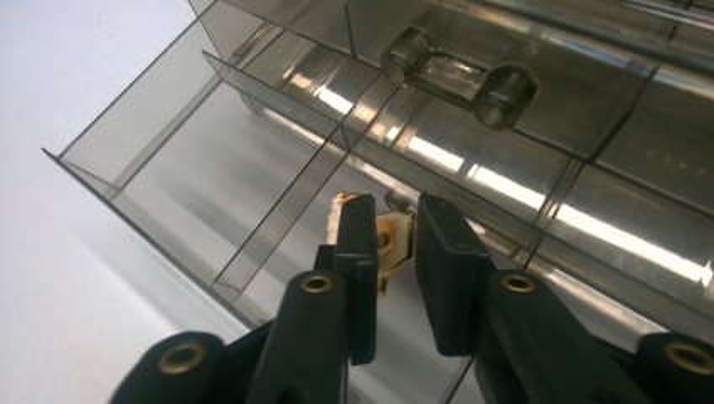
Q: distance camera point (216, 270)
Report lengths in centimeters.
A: 16.1 centimeters
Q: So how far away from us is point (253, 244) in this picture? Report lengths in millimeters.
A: 165 millimeters
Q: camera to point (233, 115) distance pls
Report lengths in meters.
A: 0.201 meters
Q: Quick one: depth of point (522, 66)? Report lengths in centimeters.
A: 7.8 centimeters
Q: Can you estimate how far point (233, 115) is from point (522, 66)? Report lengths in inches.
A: 6.4 inches
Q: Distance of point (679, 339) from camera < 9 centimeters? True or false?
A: True
